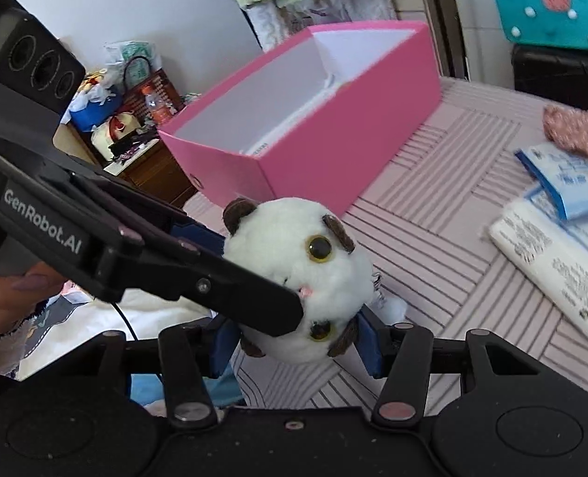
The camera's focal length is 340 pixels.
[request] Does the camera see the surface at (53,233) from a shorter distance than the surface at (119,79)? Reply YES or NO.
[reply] YES.
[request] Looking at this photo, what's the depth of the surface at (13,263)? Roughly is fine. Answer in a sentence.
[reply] The surface at (13,263) appears at a camera distance of 12 cm.
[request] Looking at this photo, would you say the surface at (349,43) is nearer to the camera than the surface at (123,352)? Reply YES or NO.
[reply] NO.
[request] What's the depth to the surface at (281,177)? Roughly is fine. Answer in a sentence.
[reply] In camera coordinates, the surface at (281,177) has a depth of 26 cm.
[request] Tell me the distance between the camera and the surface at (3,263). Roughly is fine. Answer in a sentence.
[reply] Measured from the camera, the surface at (3,263) is 12 cm away.
